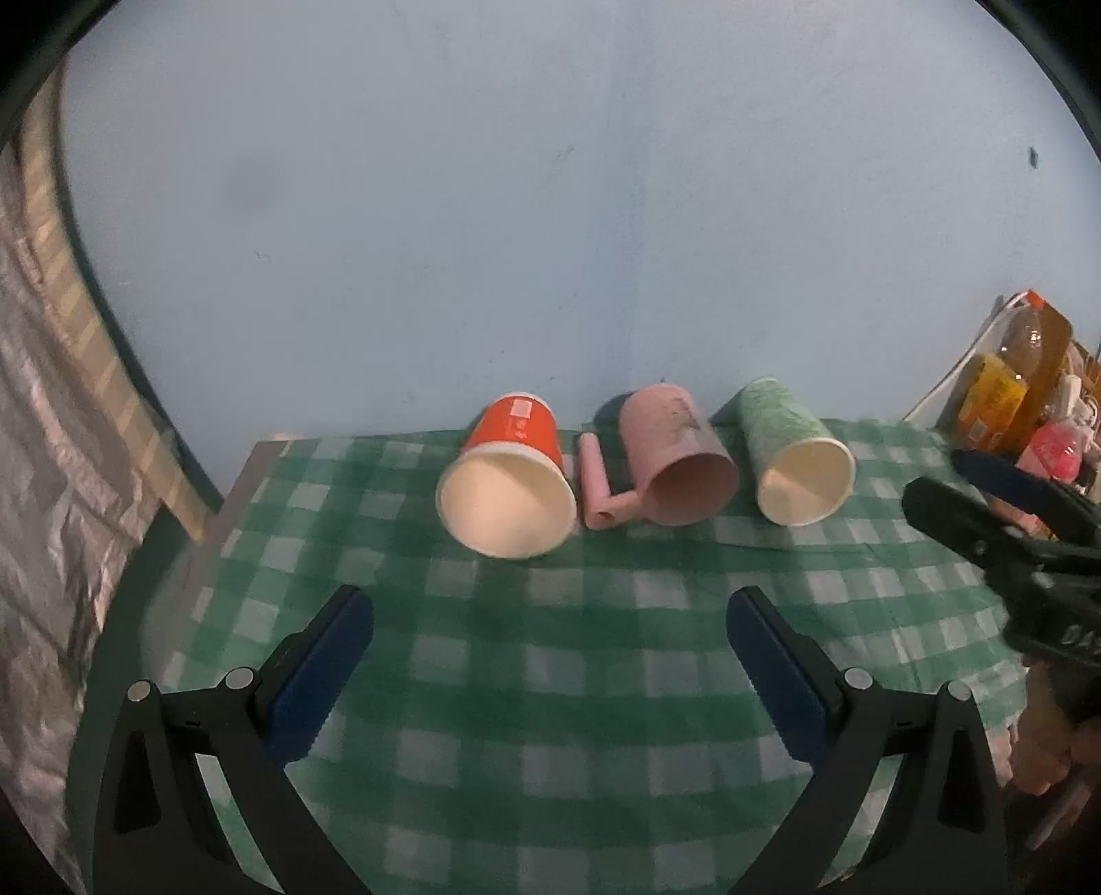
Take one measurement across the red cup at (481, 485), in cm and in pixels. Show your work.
Physical size ≈ 8.1 cm
Opposite edges: (435, 497), (562, 465)
Size in the image = sqrt((562 - 435)^2 + (497 - 465)^2) = 131 px
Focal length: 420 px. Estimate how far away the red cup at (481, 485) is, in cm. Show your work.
Depth = focal length * physical size / size in the image = 420 * 8.1 / 131 = 26.0 cm
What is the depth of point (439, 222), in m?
0.264
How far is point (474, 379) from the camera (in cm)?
35.7
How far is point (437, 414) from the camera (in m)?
0.376
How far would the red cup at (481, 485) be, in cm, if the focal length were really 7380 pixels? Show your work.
Depth = focal length * physical size / size in the image = 7380 * 8.1 / 131 = 456.3 cm
